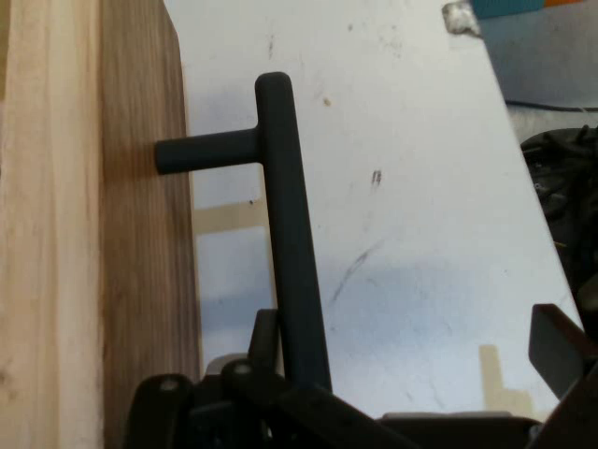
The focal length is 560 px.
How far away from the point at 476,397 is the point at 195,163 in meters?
0.150

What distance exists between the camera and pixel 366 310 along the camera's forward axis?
25.5 centimetres

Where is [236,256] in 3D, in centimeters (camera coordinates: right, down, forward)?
(-3.0, 1.6, 27.0)

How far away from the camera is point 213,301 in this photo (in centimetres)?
26.4

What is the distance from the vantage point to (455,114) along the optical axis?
0.932 feet

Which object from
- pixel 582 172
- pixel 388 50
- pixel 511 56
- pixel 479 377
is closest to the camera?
pixel 479 377

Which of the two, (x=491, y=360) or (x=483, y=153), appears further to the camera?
(x=483, y=153)

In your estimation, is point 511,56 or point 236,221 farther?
point 511,56

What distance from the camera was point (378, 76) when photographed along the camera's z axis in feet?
0.972

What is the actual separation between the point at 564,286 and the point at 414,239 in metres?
0.067

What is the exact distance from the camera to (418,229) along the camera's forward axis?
0.265 m

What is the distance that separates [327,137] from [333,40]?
5.9 cm

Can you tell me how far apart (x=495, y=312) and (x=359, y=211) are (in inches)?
2.99

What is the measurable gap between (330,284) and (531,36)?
0.855 meters

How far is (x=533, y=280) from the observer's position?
0.827 feet

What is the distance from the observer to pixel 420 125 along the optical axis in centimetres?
28.4

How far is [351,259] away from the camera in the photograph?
264mm

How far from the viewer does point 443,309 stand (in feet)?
0.825

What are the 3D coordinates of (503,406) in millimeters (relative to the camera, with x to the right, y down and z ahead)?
(84, 75, 235)

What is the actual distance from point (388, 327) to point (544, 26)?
88.0 cm

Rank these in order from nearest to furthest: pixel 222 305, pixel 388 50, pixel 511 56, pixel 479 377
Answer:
1. pixel 479 377
2. pixel 222 305
3. pixel 388 50
4. pixel 511 56

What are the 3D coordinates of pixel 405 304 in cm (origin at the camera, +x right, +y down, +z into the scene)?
(4.8, 3.6, 25.4)

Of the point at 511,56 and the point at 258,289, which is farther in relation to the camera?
the point at 511,56
